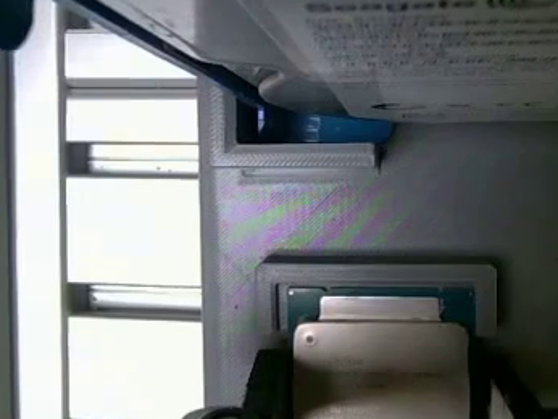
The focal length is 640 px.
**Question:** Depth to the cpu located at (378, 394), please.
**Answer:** About 14.5 centimeters

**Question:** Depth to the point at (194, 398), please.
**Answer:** About 17.8 centimeters

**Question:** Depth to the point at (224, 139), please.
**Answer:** About 12.6 centimeters

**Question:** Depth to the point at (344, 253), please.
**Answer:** About 16.0 centimeters

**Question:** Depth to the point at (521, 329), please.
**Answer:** About 15.4 centimeters

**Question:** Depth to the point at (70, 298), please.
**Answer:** About 18.6 centimeters

